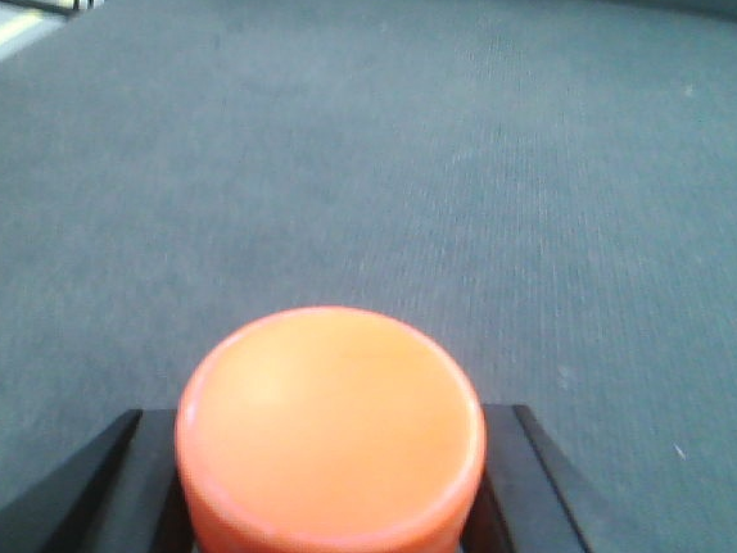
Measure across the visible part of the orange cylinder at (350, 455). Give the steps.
True size ≈ 4.2 cm
Edge pixels: (177, 455), (483, 455)
Apparent size = 483 - 177 = 306 px
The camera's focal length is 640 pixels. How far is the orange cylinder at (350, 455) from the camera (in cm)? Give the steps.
Depth = focal length × true size / apparent size = 640 × 4.2 / 306 = 8.8 cm
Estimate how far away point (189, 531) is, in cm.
9.7
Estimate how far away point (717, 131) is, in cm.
33.7
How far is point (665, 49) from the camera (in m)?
0.417
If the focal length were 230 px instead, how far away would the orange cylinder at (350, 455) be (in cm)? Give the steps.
Depth = focal length × true size / apparent size = 230 × 4.2 / 306 = 3.2 cm
